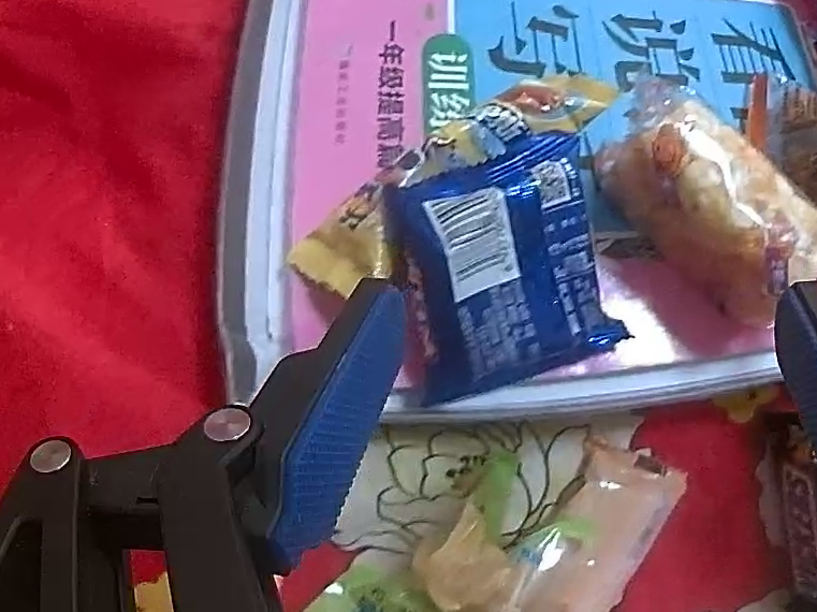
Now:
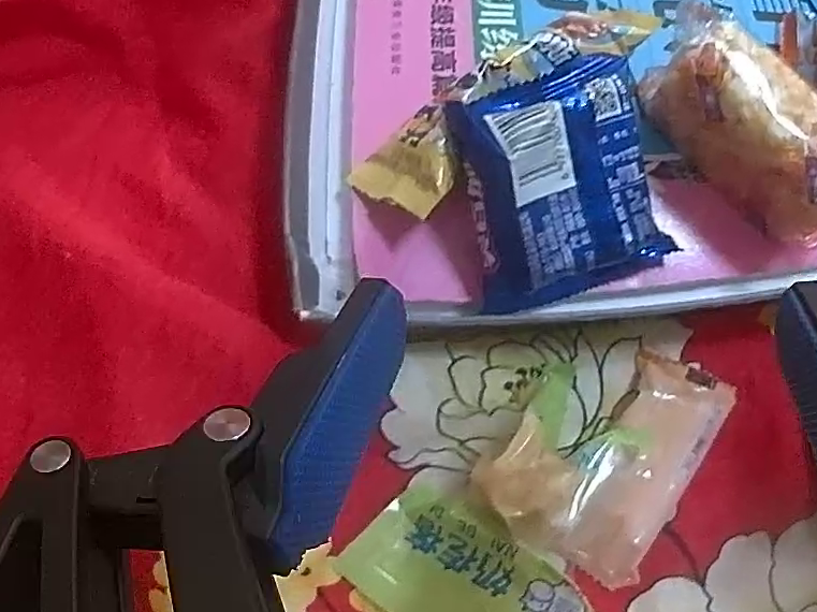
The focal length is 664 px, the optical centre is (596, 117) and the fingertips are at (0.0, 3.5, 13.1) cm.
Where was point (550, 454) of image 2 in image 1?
[491, 545]
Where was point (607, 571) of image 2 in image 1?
out of view
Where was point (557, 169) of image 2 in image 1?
[499, 261]
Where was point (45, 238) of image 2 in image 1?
out of view
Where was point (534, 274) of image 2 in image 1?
[475, 367]
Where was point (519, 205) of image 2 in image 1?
[457, 300]
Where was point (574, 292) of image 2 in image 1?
[519, 380]
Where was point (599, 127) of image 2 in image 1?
[545, 215]
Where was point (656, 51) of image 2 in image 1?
[615, 120]
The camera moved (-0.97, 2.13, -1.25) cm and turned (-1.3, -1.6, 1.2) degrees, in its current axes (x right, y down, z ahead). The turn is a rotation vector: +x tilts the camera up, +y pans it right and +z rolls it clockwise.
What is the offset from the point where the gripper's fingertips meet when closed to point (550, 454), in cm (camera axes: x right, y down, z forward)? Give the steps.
Same point in image 1: (491, 545)
Lens distortion: too large to triangulate
Estimated depth ≈ 17.1 cm
Right of the camera ≈ -1.3 cm
Down from the camera ≈ 9.6 cm
Offset = (right, down, depth) − fingertips = (-1.3, 9.6, 17.1) − (0.0, 3.5, 13.1) = (-1.3, 6.1, 4.0) cm
If I closed now, would that point be between the fingertips? no
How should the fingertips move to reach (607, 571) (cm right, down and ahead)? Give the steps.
Same point in image 1: out of view, so can't triangulate
Estimated depth ≈ 17.1 cm
Right of the camera ≈ 0.3 cm
Down from the camera ≈ 14.1 cm
Offset = (right, down, depth) − fingertips = (0.3, 14.1, 17.1) − (0.0, 3.5, 13.1) = (0.3, 10.6, 4.0) cm
If I closed now, would that point be between the fingertips? no
